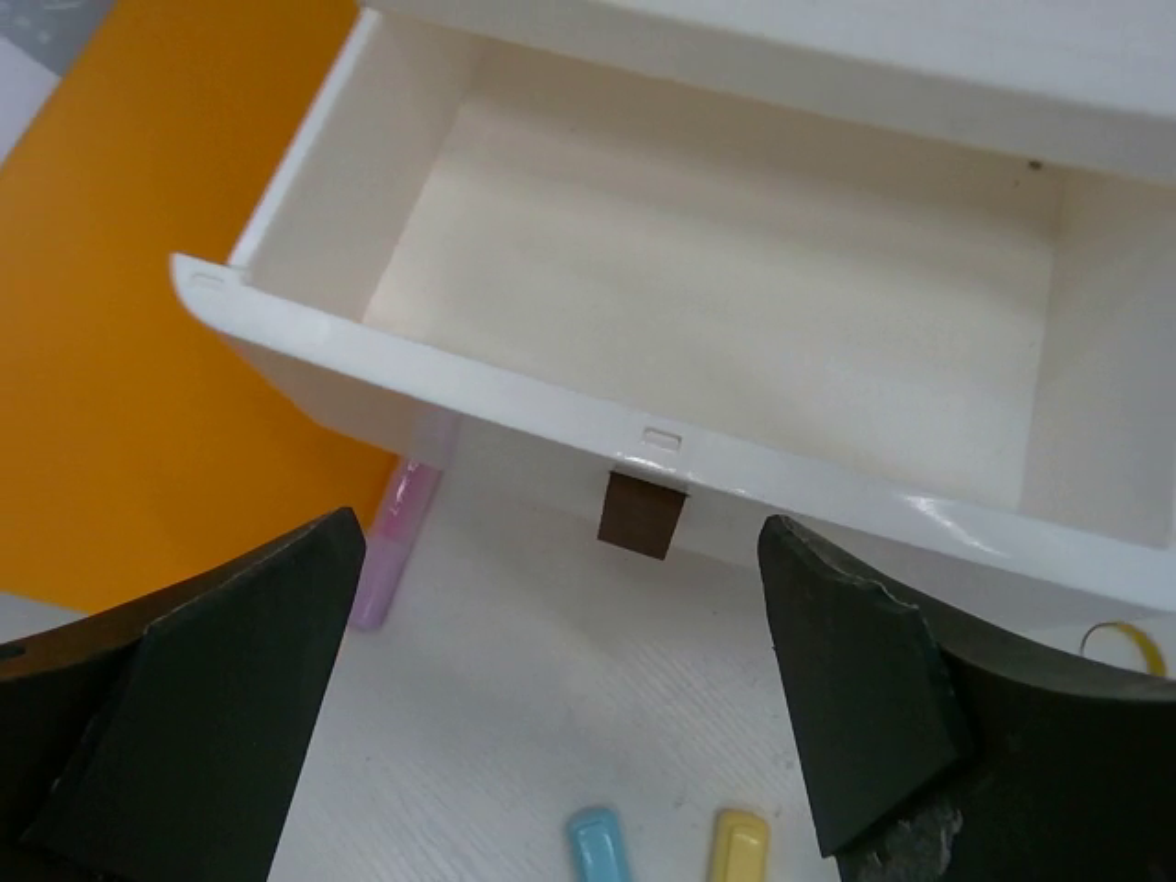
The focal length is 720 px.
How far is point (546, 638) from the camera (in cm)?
36.9
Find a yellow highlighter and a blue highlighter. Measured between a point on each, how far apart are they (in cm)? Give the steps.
Yellow highlighter: pixel (741, 835), depth: about 32.2 cm
Blue highlighter: pixel (594, 827), depth: about 32.4 cm
Difference in the image plane: about 6.6 cm
Depth difference = 32.4 - 32.2 = 0.2 cm
Distance = sqrt(difference in the image plane^2 + depth difference^2) = sqrt(6.6^2 + 0.2^2) = 6.6 cm
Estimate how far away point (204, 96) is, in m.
0.314
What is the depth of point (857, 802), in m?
0.098
